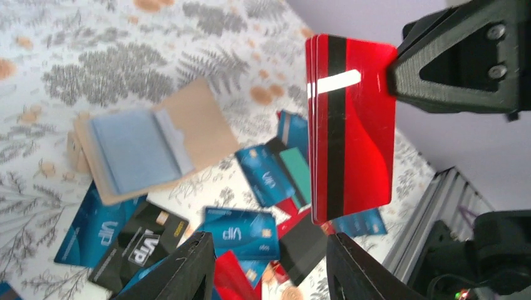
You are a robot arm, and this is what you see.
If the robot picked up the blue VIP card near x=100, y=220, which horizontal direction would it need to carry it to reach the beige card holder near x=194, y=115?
Right
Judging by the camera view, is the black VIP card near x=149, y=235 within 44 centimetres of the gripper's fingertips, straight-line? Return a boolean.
True
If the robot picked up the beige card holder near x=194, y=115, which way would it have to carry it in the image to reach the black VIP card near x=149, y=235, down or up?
Down
